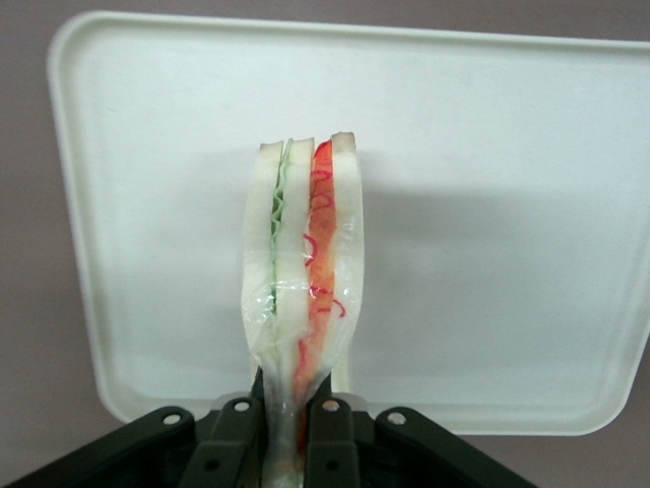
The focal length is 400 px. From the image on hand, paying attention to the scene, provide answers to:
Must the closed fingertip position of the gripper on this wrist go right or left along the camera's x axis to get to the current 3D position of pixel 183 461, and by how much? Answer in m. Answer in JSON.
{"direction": "left", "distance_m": 0.027}

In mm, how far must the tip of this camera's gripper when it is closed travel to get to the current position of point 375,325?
116

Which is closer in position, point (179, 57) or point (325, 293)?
point (325, 293)

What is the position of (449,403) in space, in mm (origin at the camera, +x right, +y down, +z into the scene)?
(91, 114, 292)

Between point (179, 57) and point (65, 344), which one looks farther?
point (65, 344)

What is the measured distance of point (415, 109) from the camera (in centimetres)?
22.9

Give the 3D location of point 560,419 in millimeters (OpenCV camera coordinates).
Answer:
(177, 129, 298)

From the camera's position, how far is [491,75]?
0.225m

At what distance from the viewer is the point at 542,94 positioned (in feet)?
0.749

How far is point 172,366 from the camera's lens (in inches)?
10.91

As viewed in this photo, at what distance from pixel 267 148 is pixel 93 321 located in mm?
193

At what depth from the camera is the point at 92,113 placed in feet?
0.740

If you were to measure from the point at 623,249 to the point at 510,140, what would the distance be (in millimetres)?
110

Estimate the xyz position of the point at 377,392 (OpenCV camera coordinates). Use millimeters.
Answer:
(36, 105, 288)

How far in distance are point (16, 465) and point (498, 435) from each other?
1.218ft

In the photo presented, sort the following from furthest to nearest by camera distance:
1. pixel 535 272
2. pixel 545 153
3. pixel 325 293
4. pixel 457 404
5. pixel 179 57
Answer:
pixel 457 404
pixel 535 272
pixel 545 153
pixel 179 57
pixel 325 293

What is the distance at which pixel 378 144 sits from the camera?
9.24 inches

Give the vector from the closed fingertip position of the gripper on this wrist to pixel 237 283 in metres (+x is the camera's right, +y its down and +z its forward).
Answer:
(-0.047, -0.030, 0.096)

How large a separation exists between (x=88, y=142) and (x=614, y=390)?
0.397 metres

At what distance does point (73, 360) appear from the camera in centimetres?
27.7

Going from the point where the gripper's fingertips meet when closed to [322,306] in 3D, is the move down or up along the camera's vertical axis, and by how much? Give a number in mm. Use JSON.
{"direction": "up", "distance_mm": 34}

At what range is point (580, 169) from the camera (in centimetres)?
24.2

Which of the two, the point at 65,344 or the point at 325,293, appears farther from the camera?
the point at 65,344

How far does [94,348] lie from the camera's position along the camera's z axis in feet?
0.895

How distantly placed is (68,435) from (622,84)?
44.2cm

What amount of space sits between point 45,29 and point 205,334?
0.200 metres

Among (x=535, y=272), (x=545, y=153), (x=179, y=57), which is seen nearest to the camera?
(x=179, y=57)
